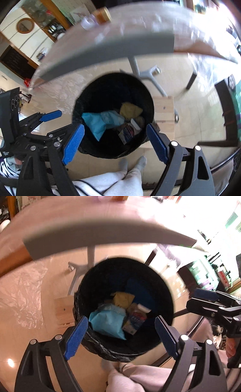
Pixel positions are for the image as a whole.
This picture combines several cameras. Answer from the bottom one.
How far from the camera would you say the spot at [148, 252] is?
131.6 cm
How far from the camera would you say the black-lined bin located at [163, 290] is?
23.3 cm
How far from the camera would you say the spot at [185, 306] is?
114.4 cm
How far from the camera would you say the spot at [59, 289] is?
79.9 cm
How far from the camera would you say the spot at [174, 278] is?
129.4 cm
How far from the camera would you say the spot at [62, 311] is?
40.5 cm
